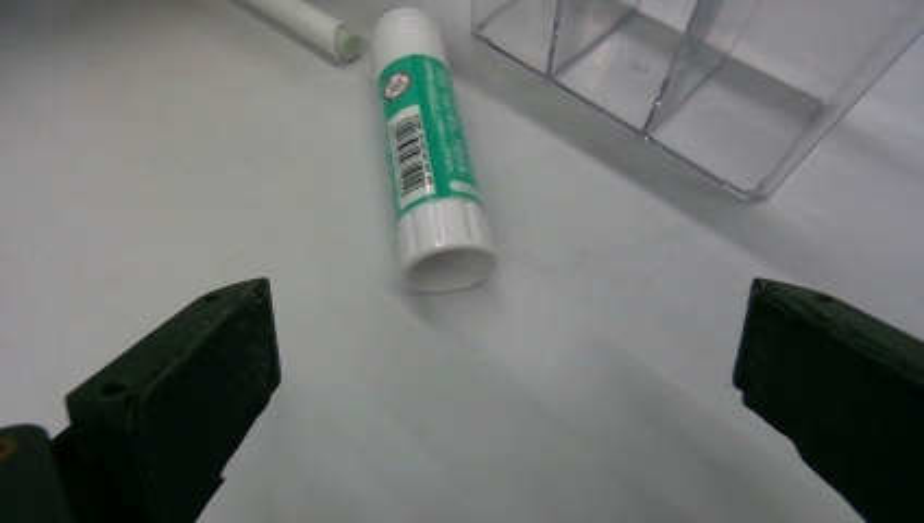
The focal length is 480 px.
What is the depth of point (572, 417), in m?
0.119
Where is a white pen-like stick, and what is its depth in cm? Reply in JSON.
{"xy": [319, 27], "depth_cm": 18.5}
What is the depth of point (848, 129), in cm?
16.2
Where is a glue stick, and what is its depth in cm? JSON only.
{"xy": [447, 258], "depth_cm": 12.0}
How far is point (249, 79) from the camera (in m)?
0.183
